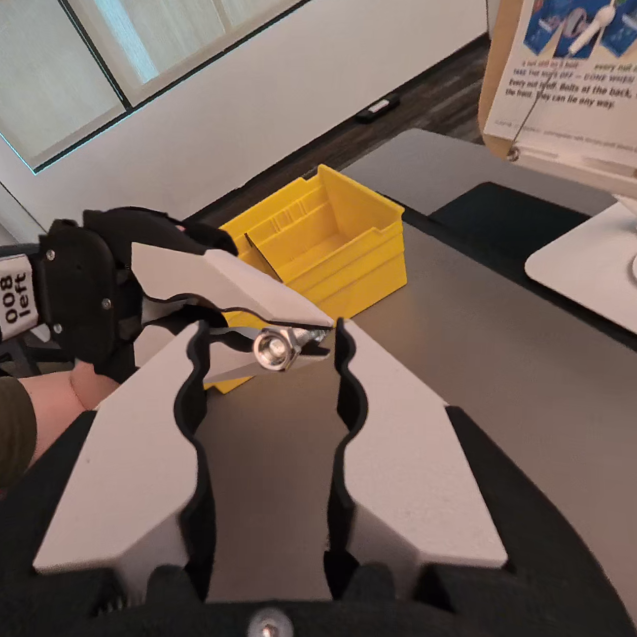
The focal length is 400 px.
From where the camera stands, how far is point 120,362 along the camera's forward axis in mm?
203

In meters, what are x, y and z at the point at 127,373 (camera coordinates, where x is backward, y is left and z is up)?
(-0.202, 0.104, -0.031)

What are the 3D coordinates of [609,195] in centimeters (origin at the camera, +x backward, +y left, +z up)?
(-50.0, -31.9, 13.2)

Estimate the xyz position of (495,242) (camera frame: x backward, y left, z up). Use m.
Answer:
(-0.508, -0.203, 0.085)

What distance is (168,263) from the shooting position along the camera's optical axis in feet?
0.595

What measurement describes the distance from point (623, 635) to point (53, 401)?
0.465 metres

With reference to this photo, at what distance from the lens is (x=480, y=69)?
2894mm

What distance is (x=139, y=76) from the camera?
7.980 feet

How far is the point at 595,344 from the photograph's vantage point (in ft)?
1.220

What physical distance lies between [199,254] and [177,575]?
0.469 ft

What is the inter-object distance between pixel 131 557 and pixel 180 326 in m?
0.149

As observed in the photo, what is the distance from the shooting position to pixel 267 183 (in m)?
2.917

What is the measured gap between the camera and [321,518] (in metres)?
0.331

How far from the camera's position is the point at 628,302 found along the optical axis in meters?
0.386

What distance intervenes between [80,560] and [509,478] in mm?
77

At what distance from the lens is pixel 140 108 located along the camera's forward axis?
96.74 inches

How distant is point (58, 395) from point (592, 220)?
603mm

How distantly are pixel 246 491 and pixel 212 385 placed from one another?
16.3 centimetres
